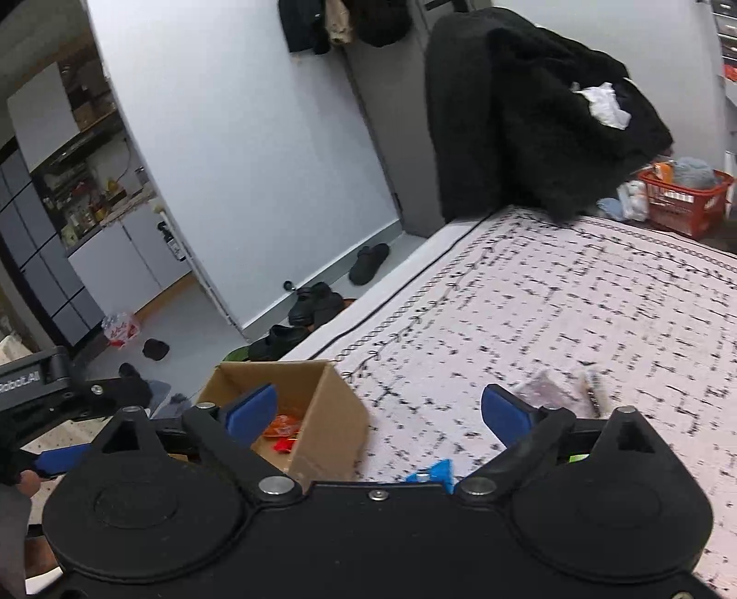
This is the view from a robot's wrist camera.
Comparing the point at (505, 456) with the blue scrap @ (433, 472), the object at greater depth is the blue scrap @ (433, 472).
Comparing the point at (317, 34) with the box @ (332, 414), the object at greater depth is the point at (317, 34).
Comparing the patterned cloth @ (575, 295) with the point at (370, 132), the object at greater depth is the point at (370, 132).
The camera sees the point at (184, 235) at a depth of 110.1 centimetres.
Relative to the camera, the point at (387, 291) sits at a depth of 49.5 centimetres.
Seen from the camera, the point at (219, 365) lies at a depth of 34.1 centimetres.
